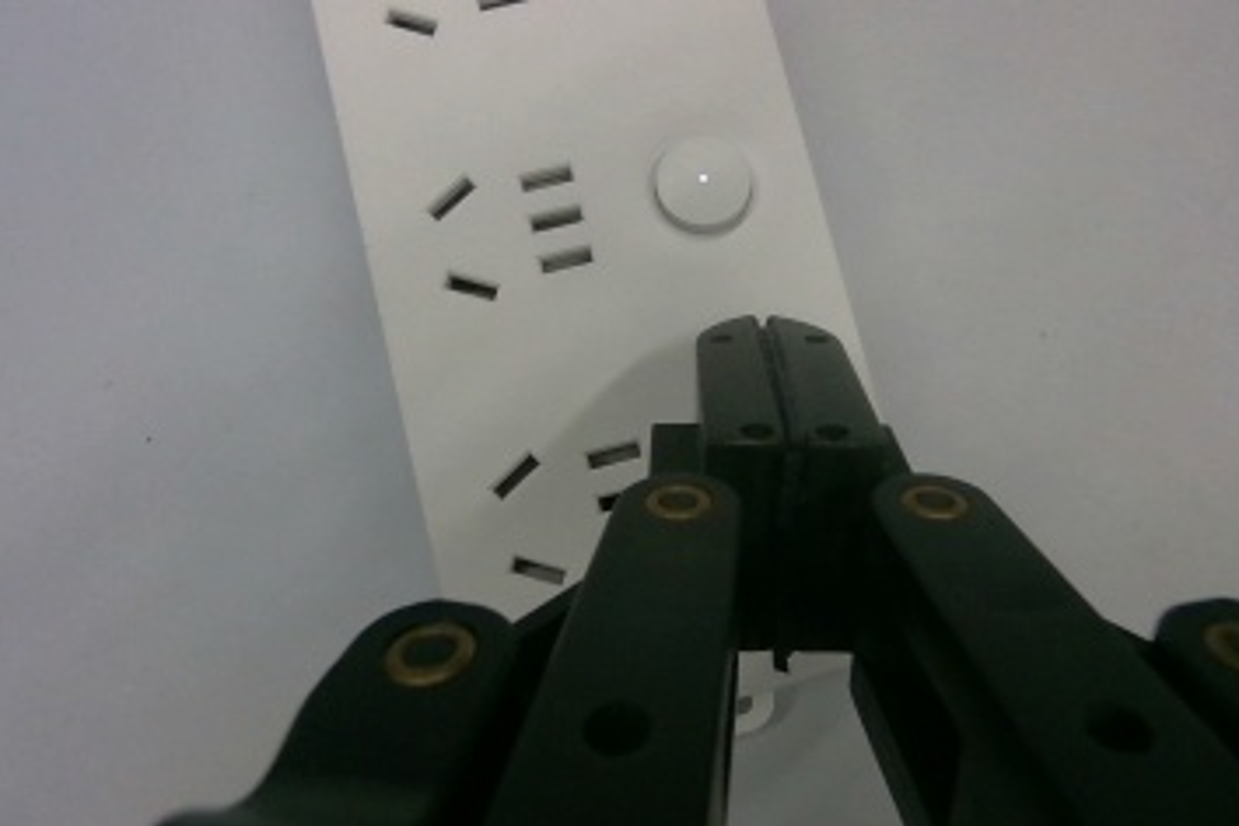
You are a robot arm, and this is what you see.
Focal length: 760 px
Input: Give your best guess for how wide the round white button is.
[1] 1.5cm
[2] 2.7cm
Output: 1
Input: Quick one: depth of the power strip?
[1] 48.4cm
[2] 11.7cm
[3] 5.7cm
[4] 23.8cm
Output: 2
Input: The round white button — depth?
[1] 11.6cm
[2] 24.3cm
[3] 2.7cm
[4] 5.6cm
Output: 1
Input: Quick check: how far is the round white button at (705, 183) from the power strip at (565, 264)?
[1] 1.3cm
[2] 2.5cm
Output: 2
